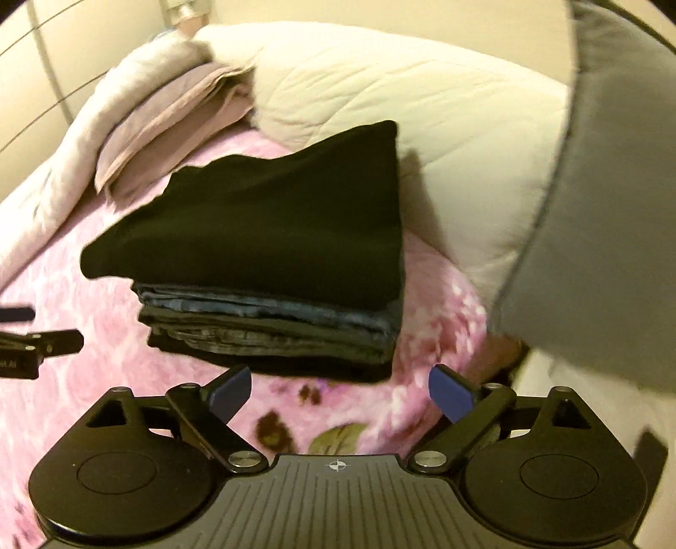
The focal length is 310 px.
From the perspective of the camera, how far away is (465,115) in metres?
0.345

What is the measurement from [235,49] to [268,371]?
862mm

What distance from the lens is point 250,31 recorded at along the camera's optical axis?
0.666 m

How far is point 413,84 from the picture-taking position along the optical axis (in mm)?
386

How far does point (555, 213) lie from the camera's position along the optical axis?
0.267 metres

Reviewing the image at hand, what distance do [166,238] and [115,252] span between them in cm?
7.6

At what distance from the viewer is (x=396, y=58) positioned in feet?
1.318

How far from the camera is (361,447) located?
323 mm

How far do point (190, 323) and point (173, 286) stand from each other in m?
0.061

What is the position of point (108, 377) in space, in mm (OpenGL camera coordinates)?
(-373, -141, -416)

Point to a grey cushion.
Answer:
[600, 168]

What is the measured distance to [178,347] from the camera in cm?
40.4

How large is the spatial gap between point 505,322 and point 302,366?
0.865 feet

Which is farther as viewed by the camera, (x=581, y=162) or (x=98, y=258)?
(x=98, y=258)

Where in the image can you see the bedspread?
[64, 381]

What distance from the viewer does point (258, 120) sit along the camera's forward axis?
0.704 meters

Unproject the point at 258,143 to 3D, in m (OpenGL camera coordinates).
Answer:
(-0.186, 0.362, -0.705)

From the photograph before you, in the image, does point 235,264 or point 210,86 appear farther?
point 210,86

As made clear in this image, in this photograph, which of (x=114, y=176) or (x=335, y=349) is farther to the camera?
(x=114, y=176)
